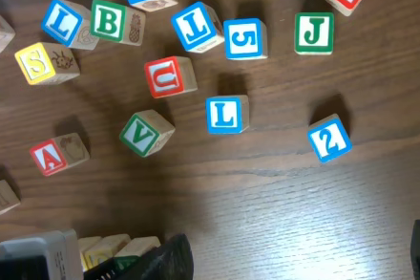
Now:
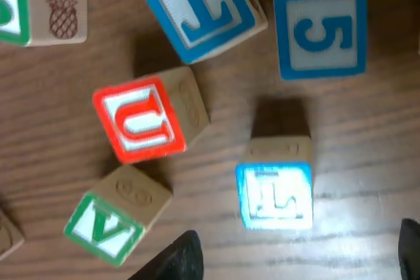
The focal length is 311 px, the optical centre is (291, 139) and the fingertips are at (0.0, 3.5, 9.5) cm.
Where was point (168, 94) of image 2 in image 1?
[178, 64]
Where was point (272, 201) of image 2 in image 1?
[222, 119]
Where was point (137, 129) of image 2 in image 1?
[162, 81]
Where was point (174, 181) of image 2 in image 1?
[177, 120]
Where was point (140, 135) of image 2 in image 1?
[163, 84]
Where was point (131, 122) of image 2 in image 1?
[159, 78]
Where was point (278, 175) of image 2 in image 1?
[225, 104]
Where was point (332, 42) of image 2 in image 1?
[247, 42]
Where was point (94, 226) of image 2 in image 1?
[135, 133]
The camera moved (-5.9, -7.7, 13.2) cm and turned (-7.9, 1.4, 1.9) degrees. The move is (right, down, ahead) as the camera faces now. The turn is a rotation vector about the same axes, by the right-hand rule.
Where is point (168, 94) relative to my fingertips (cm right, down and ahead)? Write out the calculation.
Same point in image 1: (178, 64)
Lens distortion: small
With the camera's turn undone = (178, 64) rotated by (7.9, -1.4, -1.9) degrees = (161, 20)
Parallax in y = 20 - 94 = -74 px
Pixels from centre = 20 - 139 = -119 px
Depth = (focal length · move down - pixels from centre · move ahead) / parallax = (311 · (-7.7) - (-119) · 13.2) / (-74) = (-2394.7 - (-1570.8)) / (-74) = -823.9 / (-74) = 11.1 cm
Right of the camera = (x - centre x) · depth / focal length = (168 - 291) · 11.1 / 311 = -4.4 cm
Down from the camera = (y - centre y) · depth / focal length = (94 - 139) · 11.1 / 311 = -1.6 cm
From the fingertips = (right, down, depth) - fingertips = (-4.4, -1.6, 11.1) - (0.0, 3.5, 9.5) = (-4.4, -5.1, 1.6) cm
Would the fingertips close on that exact spot? no
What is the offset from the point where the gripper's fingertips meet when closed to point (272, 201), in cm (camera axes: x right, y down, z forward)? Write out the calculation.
Same point in image 1: (222, 119)
Lens distortion: small
With the camera's turn undone = (222, 119) rotated by (7.9, -1.4, -1.9) degrees = (211, 78)
Parallax in y = 78 - 201 = -123 px
Pixels from centre = 78 - 139 = -61 px
Depth = (focal length · move down - pixels from centre · move ahead) / parallax = (311 · (-7.7) - (-61) · 13.2) / (-123) = (-2394.7 - (-805.2)) / (-123) = -1589.5 / (-123) = 12.9 cm
Right of the camera = (x - centre x) · depth / focal length = (272 - 291) · 12.9 / 311 = -0.8 cm
Down from the camera = (y - centre y) · depth / focal length = (201 - 139) · 12.9 / 311 = 2.6 cm
From the fingertips = (right, down, depth) - fingertips = (-0.8, 2.6, 12.9) - (0.0, 3.5, 9.5) = (-0.8, -0.9, 3.4) cm
Would the fingertips close on that exact spot? no
